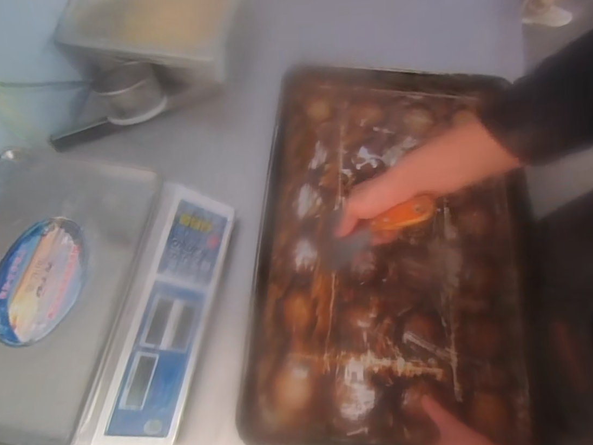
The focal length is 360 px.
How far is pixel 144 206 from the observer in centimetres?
47.7

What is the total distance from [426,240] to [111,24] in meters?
0.609

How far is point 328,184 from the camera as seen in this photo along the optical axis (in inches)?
23.91

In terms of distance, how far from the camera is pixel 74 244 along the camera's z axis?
1.500 feet

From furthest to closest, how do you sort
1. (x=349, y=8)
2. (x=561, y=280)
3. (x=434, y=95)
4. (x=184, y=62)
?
(x=349, y=8) → (x=434, y=95) → (x=184, y=62) → (x=561, y=280)

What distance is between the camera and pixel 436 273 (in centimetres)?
56.3

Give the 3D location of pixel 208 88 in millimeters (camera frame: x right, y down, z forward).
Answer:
(-163, -247, 668)

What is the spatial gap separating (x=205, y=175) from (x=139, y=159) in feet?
0.390

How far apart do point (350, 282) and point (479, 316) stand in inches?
7.66

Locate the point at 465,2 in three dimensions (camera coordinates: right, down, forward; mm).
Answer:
(619, -806, 1326)

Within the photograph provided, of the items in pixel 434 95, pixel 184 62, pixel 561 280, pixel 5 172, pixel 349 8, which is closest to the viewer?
pixel 561 280

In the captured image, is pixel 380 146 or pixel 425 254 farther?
pixel 380 146

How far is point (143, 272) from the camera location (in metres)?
0.463

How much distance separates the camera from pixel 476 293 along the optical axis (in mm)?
552

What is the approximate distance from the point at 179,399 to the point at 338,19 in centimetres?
132.2

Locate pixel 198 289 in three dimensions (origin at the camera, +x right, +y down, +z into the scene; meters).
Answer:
(-0.134, 0.091, 0.494)

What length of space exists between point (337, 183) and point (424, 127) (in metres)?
0.191

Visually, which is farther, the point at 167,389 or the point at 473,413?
the point at 473,413

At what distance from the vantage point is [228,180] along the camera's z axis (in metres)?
0.714

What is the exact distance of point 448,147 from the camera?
431 mm

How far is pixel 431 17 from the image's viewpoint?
4.567ft

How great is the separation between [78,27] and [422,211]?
1.951 ft

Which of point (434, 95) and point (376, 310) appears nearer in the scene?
point (376, 310)
